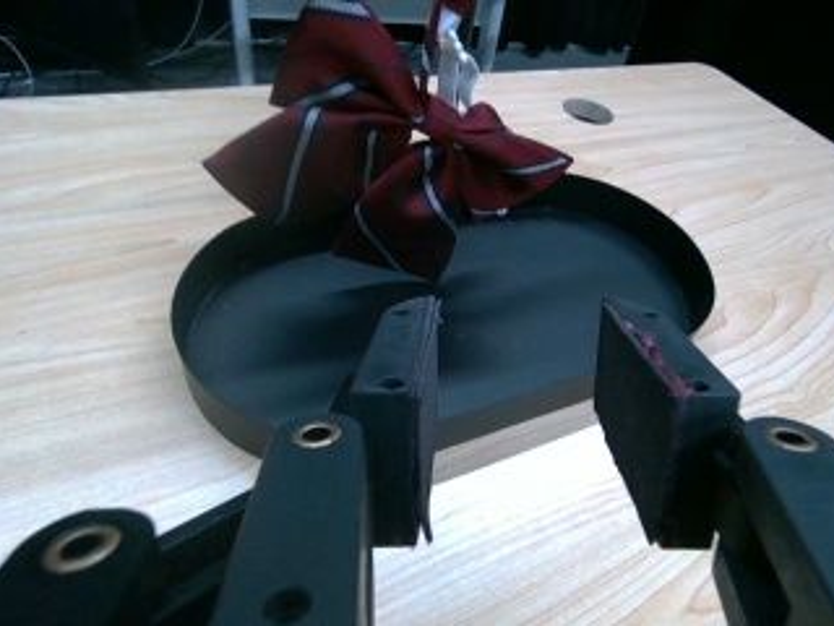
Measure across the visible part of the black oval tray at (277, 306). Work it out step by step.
Physical span ≈ 29.5 cm
Opposite edges: (181, 356), (713, 282)
Span in the image = √((713 − 181)² + (356 − 282)²) = 537 px
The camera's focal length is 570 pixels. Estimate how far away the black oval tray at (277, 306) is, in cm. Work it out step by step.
Depth = focal length × physical span / span in the image = 570 × 29.5 / 537 = 31.3 cm
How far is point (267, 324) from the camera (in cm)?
28.8
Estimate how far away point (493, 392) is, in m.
0.284
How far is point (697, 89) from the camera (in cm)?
61.9
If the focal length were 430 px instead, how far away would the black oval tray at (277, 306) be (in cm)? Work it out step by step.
Depth = focal length × physical span / span in the image = 430 × 29.5 / 537 = 23.6 cm
